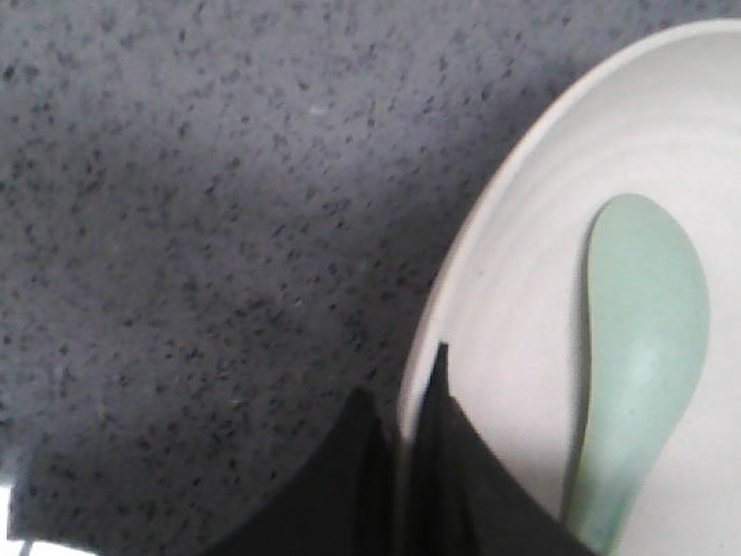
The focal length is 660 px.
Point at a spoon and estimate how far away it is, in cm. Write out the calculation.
Position in the image: (645, 274)
Edges: (629, 511), (655, 205)
Span in pixels = √((655 - 629)² + (511 - 205)²) = 307 px
True span ≈ 8.6 cm
Depth = focal length · true span / span in pixels = 660 · 8.6 / 307 = 18.5 cm
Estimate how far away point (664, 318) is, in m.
0.189
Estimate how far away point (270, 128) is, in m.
0.182
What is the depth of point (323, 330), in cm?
17.9
